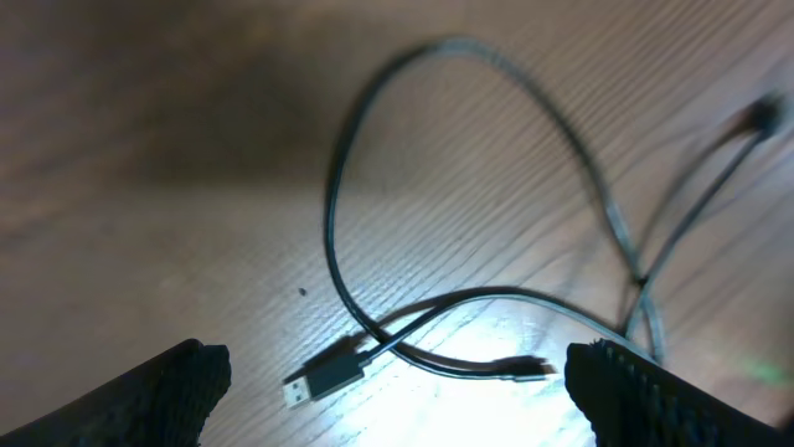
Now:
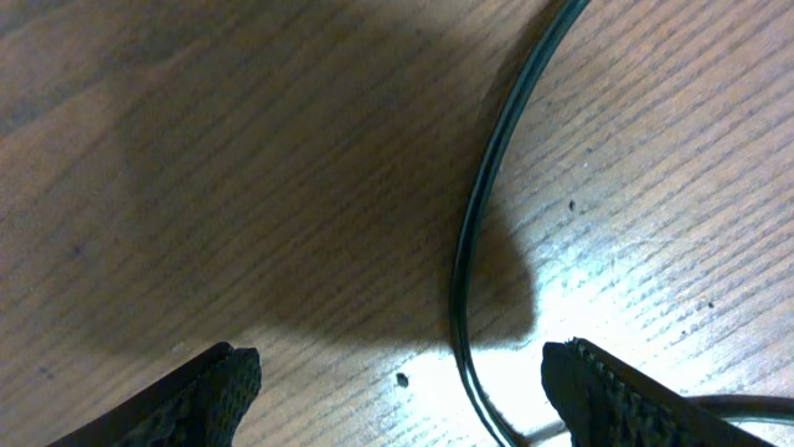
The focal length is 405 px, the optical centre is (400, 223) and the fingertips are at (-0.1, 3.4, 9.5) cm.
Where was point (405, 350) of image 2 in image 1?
[302, 273]
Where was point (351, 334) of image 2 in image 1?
[271, 266]
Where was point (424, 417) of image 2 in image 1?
[318, 316]
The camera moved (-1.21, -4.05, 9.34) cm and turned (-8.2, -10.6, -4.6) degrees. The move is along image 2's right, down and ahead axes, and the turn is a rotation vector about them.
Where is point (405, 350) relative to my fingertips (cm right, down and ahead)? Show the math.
In image 1: (302, 273)
Lens distortion: small
With the camera's turn undone = (302, 273) rotated by (8.2, 10.6, 4.6) degrees = (378, 209)
Parallax in y = 209 - 350 = -141 px
Pixels from centre = 209 - 223 = -14 px
Depth = (focal length · move down - pixels from centre · move ahead) / parallax = (405 · (-4.05) - (-14) · 9.34) / (-141) = (-1640.25 - (-130.76)) / (-141) = -1509.49 / (-141) = 10.7 cm
Right of the camera = (x - centre x) · depth / focal length = (405 - 400) · 10.7 / 405 = 0.1 cm
Down from the camera = (y - centre y) · depth / focal length = (350 - 223) · 10.7 / 405 = 3.4 cm
From the fingertips = (right, down, depth) - fingertips = (0.1, 3.4, 10.7) - (-0.1, 3.4, 9.5) = (0.2, 0.0, 1.2) cm
Would the fingertips close on that exact spot? maybe
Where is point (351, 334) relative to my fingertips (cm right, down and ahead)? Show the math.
In image 1: (271, 266)
Lens distortion: small
With the camera's turn undone = (271, 266) rotated by (8.2, 10.6, 4.6) degrees = (350, 200)
Parallax in y = 200 - 334 = -134 px
Pixels from centre = 200 - 223 = -23 px
Depth = (focal length · move down - pixels from centre · move ahead) / parallax = (405 · (-4.05) - (-23) · 9.34) / (-134) = (-1640.25 - (-214.82)) / (-134) = -1425.43 / (-134) = 10.6 cm
Right of the camera = (x - centre x) · depth / focal length = (351 - 400) · 10.6 / 405 = -1.3 cm
Down from the camera = (y - centre y) · depth / focal length = (334 - 223) · 10.6 / 405 = 2.9 cm
From the fingertips = (right, down, depth) - fingertips = (-1.3, 2.9, 10.6) - (-0.1, 3.4, 9.5) = (-1.2, -0.5, 1.1) cm
Would the fingertips close on that exact spot? maybe
